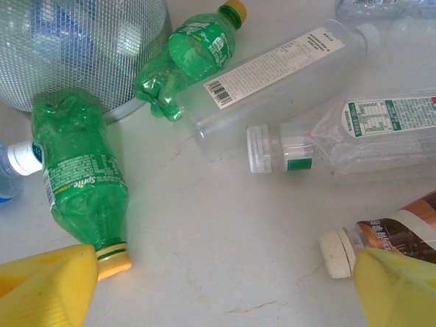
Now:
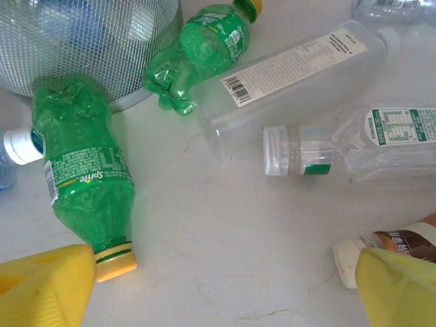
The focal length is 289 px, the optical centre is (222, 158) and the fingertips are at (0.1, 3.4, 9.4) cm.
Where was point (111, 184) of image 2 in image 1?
[103, 188]
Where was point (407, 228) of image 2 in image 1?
[388, 216]
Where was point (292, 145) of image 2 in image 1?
[272, 142]
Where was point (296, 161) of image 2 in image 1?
[278, 157]
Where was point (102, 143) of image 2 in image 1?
[95, 151]
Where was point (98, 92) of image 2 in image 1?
[92, 104]
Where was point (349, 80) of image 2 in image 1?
[330, 77]
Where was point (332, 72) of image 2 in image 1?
[310, 70]
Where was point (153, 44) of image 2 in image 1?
[142, 55]
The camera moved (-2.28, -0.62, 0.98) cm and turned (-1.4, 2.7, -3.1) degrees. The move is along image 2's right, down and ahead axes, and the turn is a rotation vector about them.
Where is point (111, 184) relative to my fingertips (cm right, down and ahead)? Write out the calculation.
Match in image 1: (103, 188)
Lens distortion: small
Corrected for the turn = (103, 188) rotated by (1.4, -2.7, 3.1) degrees = (86, 174)
Shift in x = 86 - 111 = -25 px
Pixels from centre = 86 - 222 = -136 px
Depth = (focal length · move right - pixels from centre · move ahead) / shift = (289 · (-2.28) - (-136) · 0.98) / (-25) = (-658.92 - (-133.28)) / (-25) = -525.64 / (-25) = 21.0 cm
Right of the camera = (x - centre x) · depth / focal length = (111 - 222) · 21.0 / 289 = -8.1 cm
Down from the camera = (y - centre y) · depth / focal length = (184 - 158) · 21.0 / 289 = 1.9 cm
From the fingertips = (right, down, depth) - fingertips = (-8.1, 1.9, 21.0) - (0.1, 3.4, 9.4) = (-8.2, -1.5, 11.6) cm
Would the fingertips close on that exact spot? no
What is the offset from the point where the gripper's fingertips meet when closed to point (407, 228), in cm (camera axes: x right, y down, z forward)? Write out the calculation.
Match in image 1: (388, 216)
Lens distortion: small
Corrected for the turn = (388, 216) rotated by (1.4, -2.7, 3.1) degrees = (367, 216)
Shift in x = 367 - 407 = -40 px
Pixels from centre = 367 - 222 = 145 px
Depth = (focal length · move right - pixels from centre · move ahead) / shift = (289 · (-2.28) - 145 · 0.98) / (-40) = (-658.92 - 142.1) / (-40) = -801.02 / (-40) = 20.0 cm
Right of the camera ≈ 13.0 cm
Down from the camera ≈ 5.0 cm
From the fingertips = (right, down, depth) - fingertips = (13.0, 5.0, 20.0) - (0.1, 3.4, 9.4) = (12.9, 1.6, 10.6) cm
Would the fingertips close on that exact spot? no
